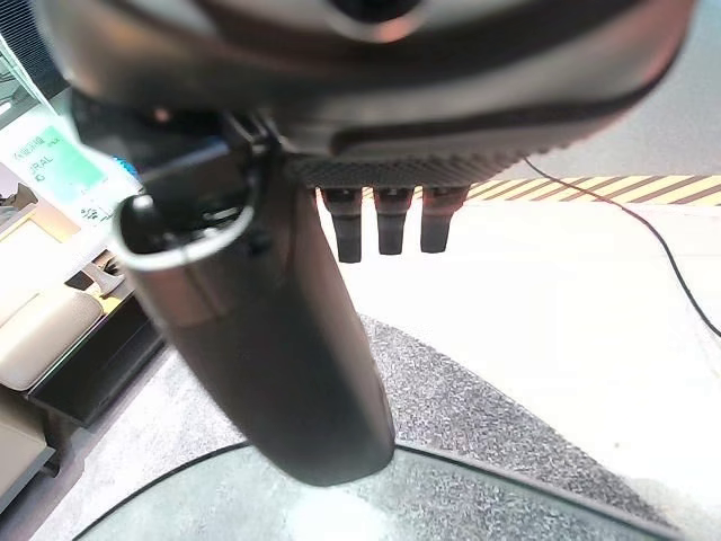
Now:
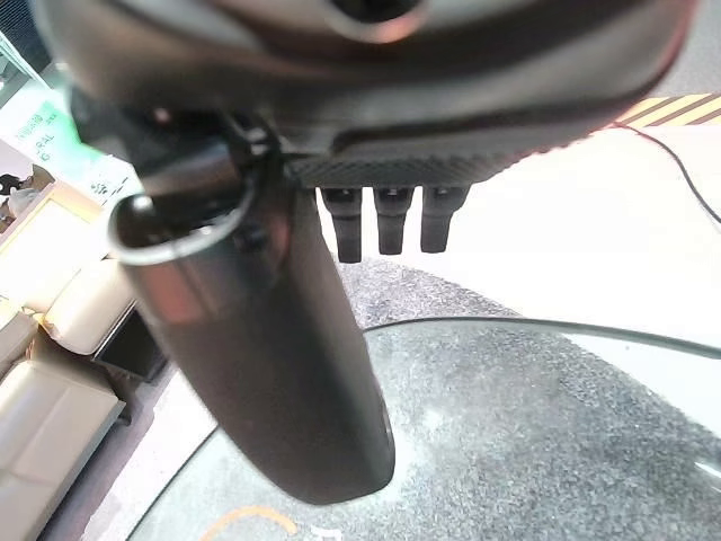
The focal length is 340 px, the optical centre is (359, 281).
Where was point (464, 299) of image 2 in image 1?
[439, 365]
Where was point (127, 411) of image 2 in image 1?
[57, 460]
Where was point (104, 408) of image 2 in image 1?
[29, 454]
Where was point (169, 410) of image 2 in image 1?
[102, 462]
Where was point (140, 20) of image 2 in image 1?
on the gripper
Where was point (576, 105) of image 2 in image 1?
on the gripper
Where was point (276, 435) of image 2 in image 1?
on the gripper
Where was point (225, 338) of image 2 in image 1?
on the gripper
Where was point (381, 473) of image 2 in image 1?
on the gripper
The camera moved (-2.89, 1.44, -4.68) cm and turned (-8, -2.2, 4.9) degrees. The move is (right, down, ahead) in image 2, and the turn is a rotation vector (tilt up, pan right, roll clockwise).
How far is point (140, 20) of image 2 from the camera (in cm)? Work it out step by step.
Same point in image 1: it moves with the camera, so can't triangulate
Depth ≈ 4.1 cm
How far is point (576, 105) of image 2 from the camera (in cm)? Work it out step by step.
Same point in image 1: it moves with the camera, so can't triangulate
Depth ≈ 5.1 cm
